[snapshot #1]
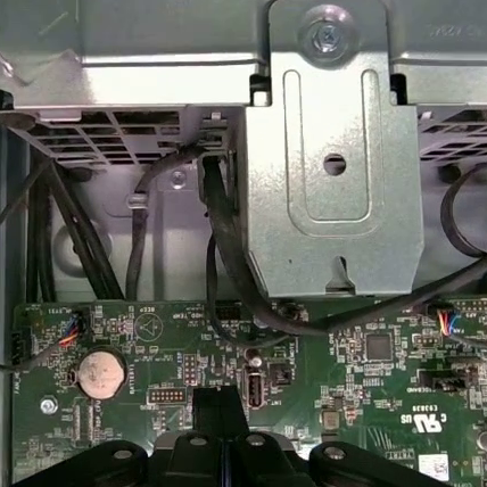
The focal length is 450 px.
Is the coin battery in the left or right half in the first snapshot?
left
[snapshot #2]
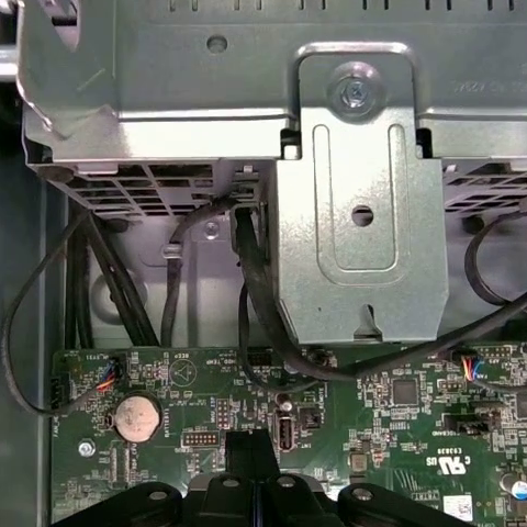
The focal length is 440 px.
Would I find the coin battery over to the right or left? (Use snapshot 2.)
left
